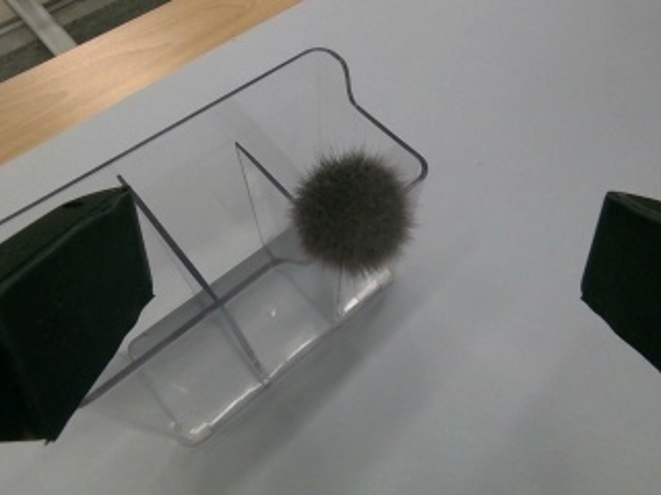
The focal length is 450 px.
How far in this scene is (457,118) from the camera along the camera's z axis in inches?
11.06

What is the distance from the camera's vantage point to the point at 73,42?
129.0 centimetres

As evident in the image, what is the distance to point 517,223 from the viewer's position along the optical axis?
24.3 cm

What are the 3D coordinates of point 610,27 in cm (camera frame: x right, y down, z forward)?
(20.7, -16.3, 32.3)

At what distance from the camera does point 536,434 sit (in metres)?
0.191

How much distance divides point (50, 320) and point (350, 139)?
13.6 centimetres

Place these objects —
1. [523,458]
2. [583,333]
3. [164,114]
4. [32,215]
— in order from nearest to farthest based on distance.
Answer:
[32,215], [523,458], [583,333], [164,114]

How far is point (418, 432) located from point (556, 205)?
148 millimetres

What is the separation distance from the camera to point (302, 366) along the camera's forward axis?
20.7 centimetres

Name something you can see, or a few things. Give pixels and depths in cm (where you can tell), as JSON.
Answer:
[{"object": "ball", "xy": [352, 211], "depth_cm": 9.5}, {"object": "clear box", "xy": [213, 310]}]

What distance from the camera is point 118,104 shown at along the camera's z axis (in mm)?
290

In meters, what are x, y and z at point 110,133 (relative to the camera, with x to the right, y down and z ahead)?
(-0.136, -0.071, 0.278)

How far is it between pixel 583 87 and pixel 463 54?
8.2 centimetres

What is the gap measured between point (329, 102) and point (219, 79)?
154 mm

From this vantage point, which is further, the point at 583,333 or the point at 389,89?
the point at 389,89

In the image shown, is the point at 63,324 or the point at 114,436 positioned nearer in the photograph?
the point at 63,324

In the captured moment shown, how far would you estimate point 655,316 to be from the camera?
0.074m

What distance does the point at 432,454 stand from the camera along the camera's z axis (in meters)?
0.188
